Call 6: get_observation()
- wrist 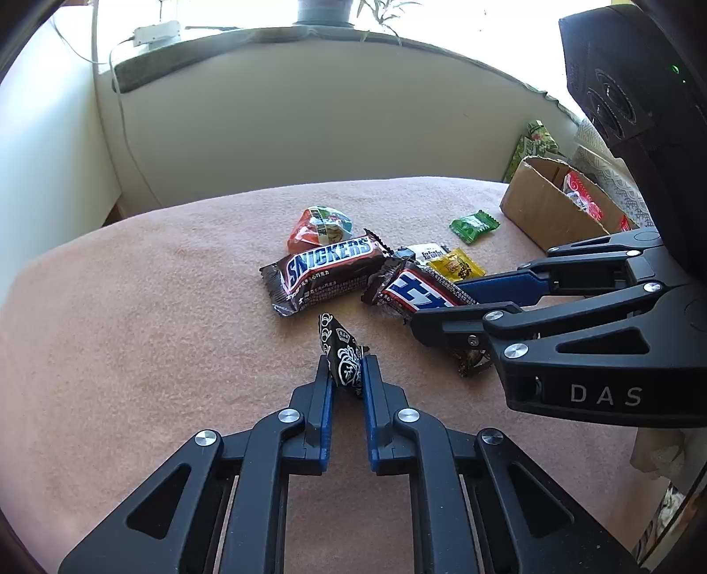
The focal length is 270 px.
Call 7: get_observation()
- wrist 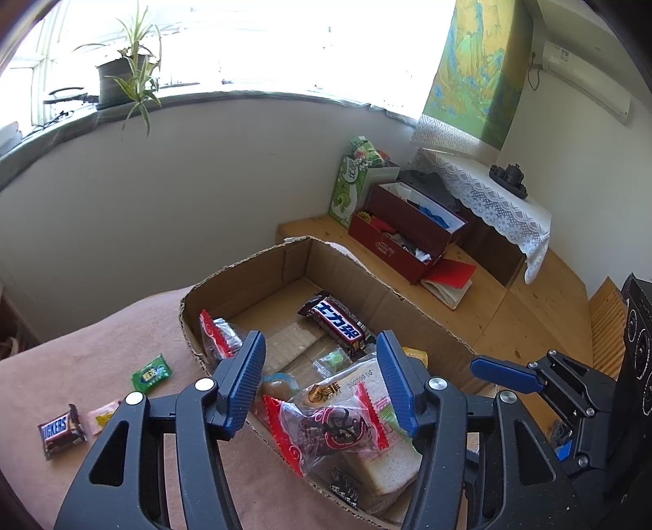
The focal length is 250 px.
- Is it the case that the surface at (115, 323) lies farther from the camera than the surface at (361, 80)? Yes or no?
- no
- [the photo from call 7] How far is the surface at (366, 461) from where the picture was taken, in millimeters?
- approximately 139 mm
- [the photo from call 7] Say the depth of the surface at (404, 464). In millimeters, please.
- approximately 138 mm
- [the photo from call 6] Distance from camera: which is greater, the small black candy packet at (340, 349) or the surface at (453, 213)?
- the surface at (453, 213)
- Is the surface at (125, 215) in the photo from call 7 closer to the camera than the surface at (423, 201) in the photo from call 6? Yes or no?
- no
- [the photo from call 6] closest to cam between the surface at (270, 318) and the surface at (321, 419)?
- the surface at (321, 419)
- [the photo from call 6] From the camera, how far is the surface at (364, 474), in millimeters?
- approximately 96 mm
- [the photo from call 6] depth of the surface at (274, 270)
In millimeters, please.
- approximately 150 mm
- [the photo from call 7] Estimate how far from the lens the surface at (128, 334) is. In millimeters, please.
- approximately 202 mm
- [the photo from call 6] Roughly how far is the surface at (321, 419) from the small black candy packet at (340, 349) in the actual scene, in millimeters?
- approximately 36 mm
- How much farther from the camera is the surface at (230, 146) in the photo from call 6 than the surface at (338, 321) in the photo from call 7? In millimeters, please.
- 245 mm
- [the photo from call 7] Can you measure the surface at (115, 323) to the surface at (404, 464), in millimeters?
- approximately 312 mm
